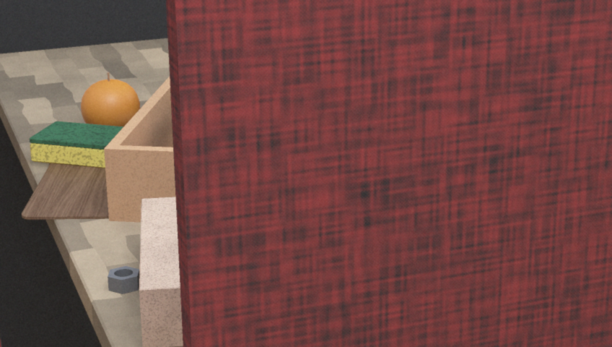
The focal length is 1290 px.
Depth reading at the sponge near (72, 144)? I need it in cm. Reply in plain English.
The sponge near (72, 144) lies at roughly 141cm from the camera.
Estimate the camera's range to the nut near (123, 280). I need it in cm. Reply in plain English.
The nut near (123, 280) sits 111cm from the camera.
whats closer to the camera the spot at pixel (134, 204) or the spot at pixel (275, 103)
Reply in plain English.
Weighing the spot at pixel (134, 204) against the spot at pixel (275, 103) for camera distance, the nearer is the spot at pixel (275, 103).
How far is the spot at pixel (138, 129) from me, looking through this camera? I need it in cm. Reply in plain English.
The depth of the spot at pixel (138, 129) is 132cm.
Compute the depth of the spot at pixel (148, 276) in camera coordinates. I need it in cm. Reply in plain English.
Along the camera's viewing axis, the spot at pixel (148, 276) is 102cm out.
